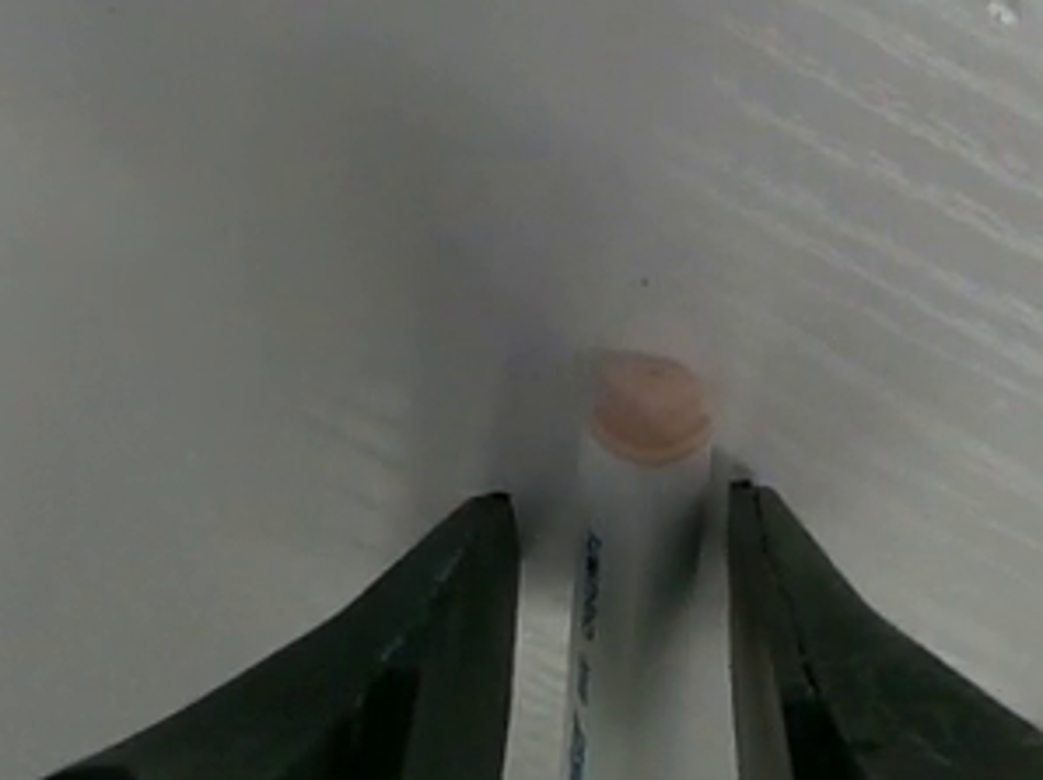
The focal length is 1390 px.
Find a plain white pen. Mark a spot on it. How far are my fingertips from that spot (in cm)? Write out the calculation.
Where the fingertips would meet: pixel (619, 518), depth ≈ 14.9 cm
Plain white pen: pixel (642, 477), depth ≈ 14.5 cm
Forward = object depth − fingertip depth = 14.5 − 14.9 = -0.4 cm
Right of the fingertips ≈ 0.2 cm
Down from the fingertips ≈ -0.5 cm
Total distance = √(forward² + right² + down²) = √((-0.4)² + 0.2² + (-0.5)²) = 0.7 cm
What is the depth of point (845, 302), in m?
0.141
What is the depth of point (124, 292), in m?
0.141
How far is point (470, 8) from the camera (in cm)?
13.2
